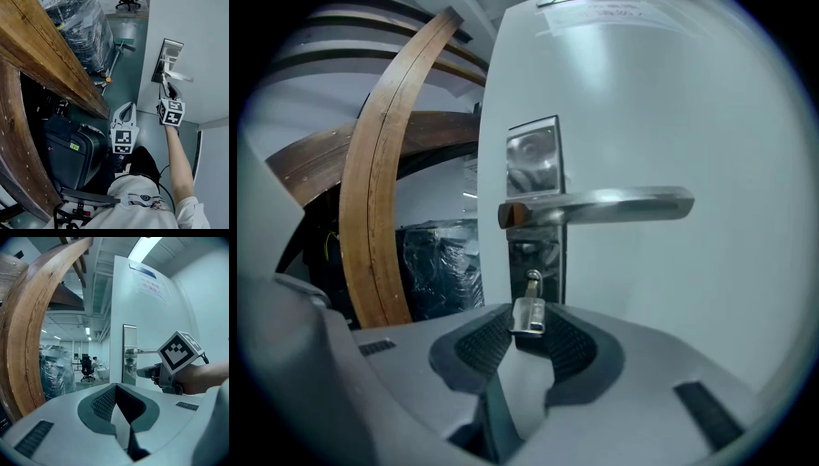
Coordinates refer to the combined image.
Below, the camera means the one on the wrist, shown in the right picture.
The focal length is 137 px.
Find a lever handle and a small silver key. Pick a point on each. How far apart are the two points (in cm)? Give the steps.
Lever handle: pixel (600, 206), depth: about 7.0 cm
Small silver key: pixel (528, 313), depth: about 10.1 cm
Offset in the image plane: about 8.9 cm
Depth offset = 10.1 - 7.0 = 3.1 cm
Distance = sqrt(offset in the image plane^2 + depth offset^2) = sqrt(8.9^2 + 3.1^2) = 9.4 cm
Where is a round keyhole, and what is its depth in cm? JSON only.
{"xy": [531, 276], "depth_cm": 15.3}
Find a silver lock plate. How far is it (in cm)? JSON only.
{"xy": [535, 165], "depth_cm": 14.4}
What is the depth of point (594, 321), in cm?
7.0
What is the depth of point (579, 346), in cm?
6.0
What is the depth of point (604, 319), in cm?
7.0
